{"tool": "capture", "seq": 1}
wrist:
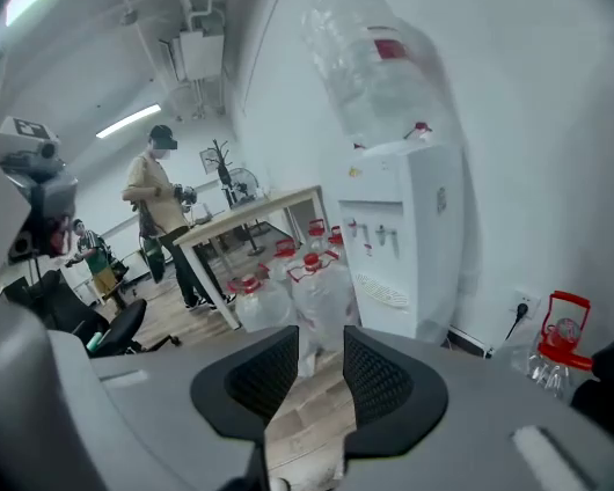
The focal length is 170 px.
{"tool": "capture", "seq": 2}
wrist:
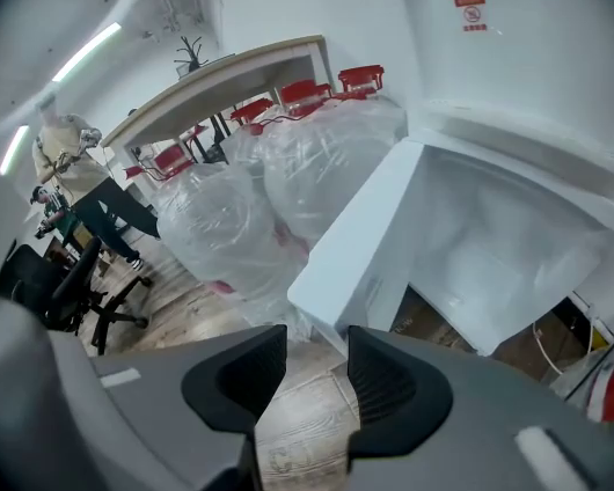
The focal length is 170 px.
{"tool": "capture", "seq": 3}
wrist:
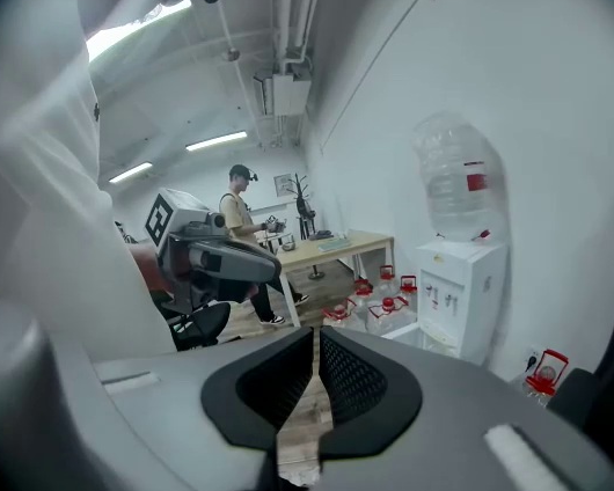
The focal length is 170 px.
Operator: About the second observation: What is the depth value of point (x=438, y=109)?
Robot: Close to 6 inches.
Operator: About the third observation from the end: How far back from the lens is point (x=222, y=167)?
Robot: 86 inches, roughly.
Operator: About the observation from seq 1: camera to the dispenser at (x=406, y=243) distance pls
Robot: That's 14 inches.
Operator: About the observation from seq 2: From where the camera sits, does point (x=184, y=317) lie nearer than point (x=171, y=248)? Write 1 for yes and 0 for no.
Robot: 0
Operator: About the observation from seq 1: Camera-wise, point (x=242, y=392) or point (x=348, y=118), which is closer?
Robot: Point (x=242, y=392) is nearer.
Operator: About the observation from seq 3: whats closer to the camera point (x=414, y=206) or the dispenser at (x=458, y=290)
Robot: That would be the dispenser at (x=458, y=290).
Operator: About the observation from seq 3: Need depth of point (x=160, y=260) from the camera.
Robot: Around 7 inches.
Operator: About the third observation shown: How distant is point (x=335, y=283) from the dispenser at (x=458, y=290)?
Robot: I'd say 82 inches.
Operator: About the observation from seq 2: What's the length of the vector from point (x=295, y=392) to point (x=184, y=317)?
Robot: approx 23 inches
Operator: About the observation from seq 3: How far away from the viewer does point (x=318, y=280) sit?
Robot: Roughly 110 inches.
